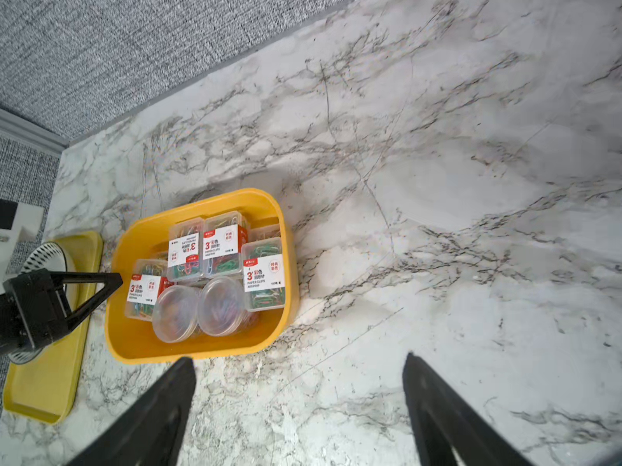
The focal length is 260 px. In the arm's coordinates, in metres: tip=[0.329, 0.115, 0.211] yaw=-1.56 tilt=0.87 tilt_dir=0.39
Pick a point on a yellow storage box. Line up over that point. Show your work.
Yellow storage box: at (129, 338)
Spot straight below the gripper: (380, 341)
Offset right in the picture ≈ -0.286 m
Offset up in the picture ≈ -0.002 m
Picture right, in the arm's axes = (cos(yaw), sin(yaw)) = (cos(-1.56), sin(-1.56)) = (0.011, -1.000)
Picture up, in the arm's axes = (-sin(yaw), cos(yaw)) = (1.000, 0.011)
Move = offset right × picture right + offset up × picture up = -0.286 × (0.011, -1.000) + (-0.002) × (1.000, 0.011) = (-0.005, 0.286) m
Target = tip + move = (0.329, 0.115) + (-0.005, 0.286) = (0.324, 0.401) m
Distance to move = √((-0.005)² + 0.286²) = 0.286 m
Lined up to begin with (within 0.02 m)? 0.286 ≥ 0.02, so no
